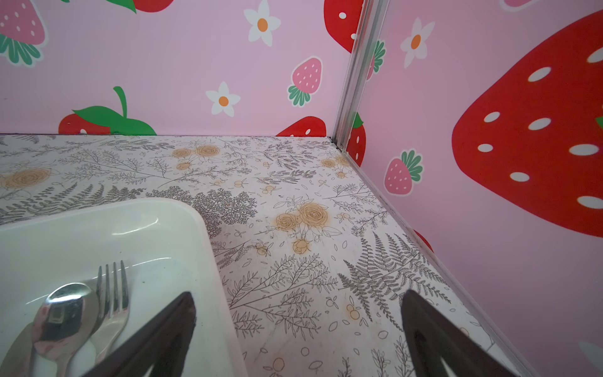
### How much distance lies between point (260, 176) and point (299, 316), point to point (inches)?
8.1 inches

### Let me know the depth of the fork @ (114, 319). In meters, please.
0.165 meters

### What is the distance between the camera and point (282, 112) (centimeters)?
47.2 centimeters

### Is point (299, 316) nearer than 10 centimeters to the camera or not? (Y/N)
N

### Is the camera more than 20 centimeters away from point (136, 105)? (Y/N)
Y

